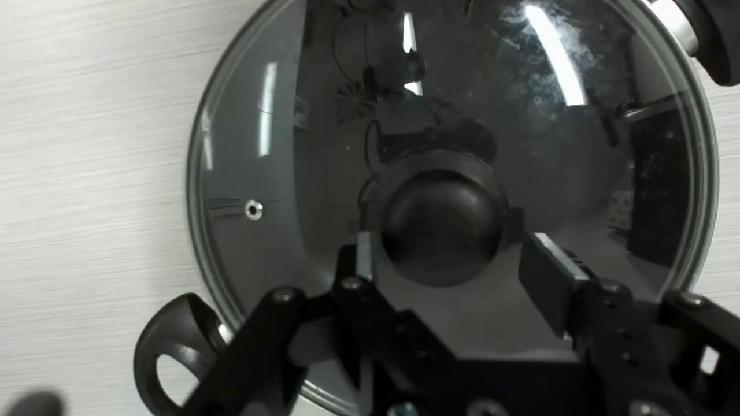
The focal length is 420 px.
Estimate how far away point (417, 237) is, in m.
0.164
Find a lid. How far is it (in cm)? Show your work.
Pixel: (451, 125)
Opposite edges: (188, 178), (716, 178)
Size in the image = 716 - 188 = 528 px
Actual size ~ 26.2 cm
Depth = focal length * actual size / size in the image = 420 * 26.2 / 528 = 20.8 cm
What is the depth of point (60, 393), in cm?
38.8
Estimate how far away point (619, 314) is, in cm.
10.7
